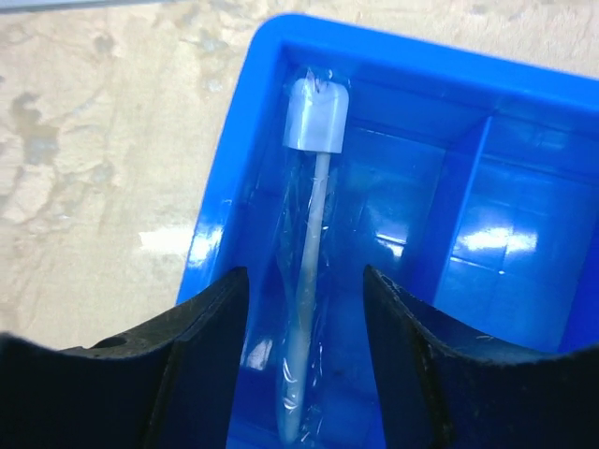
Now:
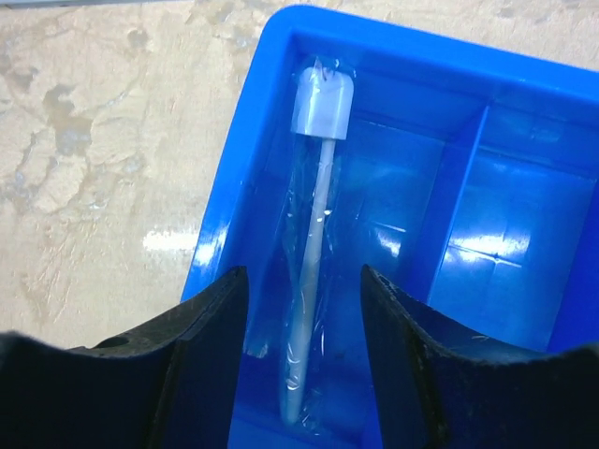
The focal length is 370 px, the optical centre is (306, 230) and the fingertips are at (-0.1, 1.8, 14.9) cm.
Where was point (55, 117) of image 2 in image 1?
[22, 125]
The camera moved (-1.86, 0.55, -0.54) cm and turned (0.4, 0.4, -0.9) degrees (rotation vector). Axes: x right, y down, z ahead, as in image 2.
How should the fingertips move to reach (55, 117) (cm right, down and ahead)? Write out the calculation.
In image 1: (22, 125)
Lens distortion: small
With the camera's turn undone = (22, 125) rotated by (-0.4, -0.4, 0.9) degrees = (20, 123)
Shift in x = 20 − 55 = -35 px
Pixels from centre = 20 − 306 = -286 px
Depth = (focal length × move right − pixels from centre × move ahead) / shift = (370 × (-1.86) − (-286) × (-0.54)) / (-35) = (-688.2 − 154.44) / (-35) = -842.64 / (-35) = 24.1 cm
Right of the camera ≈ -16.7 cm
Down from the camera ≈ -7.5 cm
From the fingertips = (right, down, depth) − fingertips = (-16.7, -7.5, 24.1) − (-0.1, 1.8, 14.9) = (-16.6, -9.3, 9.2) cm
Between the fingers? no
